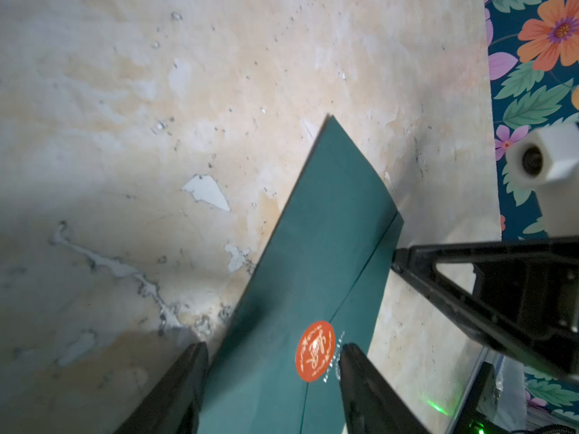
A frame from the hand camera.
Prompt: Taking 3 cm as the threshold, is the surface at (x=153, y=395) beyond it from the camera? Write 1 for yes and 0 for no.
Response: 1

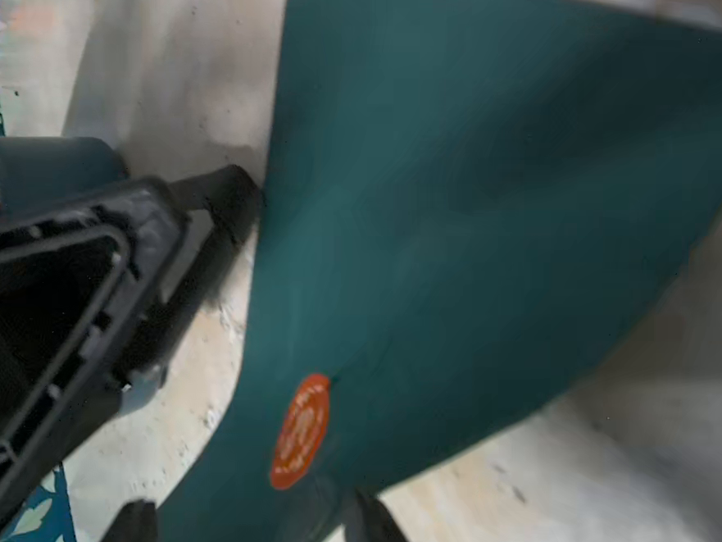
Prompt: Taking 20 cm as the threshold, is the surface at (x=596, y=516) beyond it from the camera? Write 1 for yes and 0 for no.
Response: 0

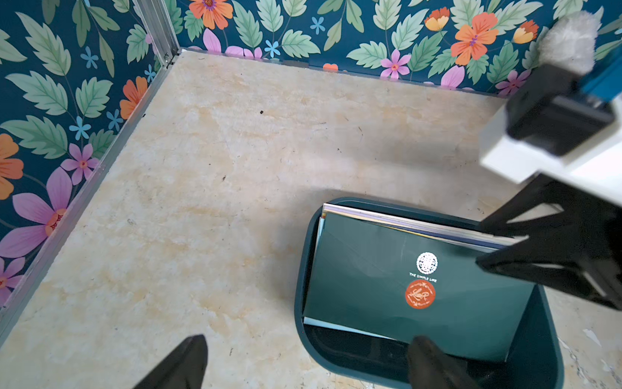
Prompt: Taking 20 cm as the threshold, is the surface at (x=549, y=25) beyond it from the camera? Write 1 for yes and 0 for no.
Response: 1

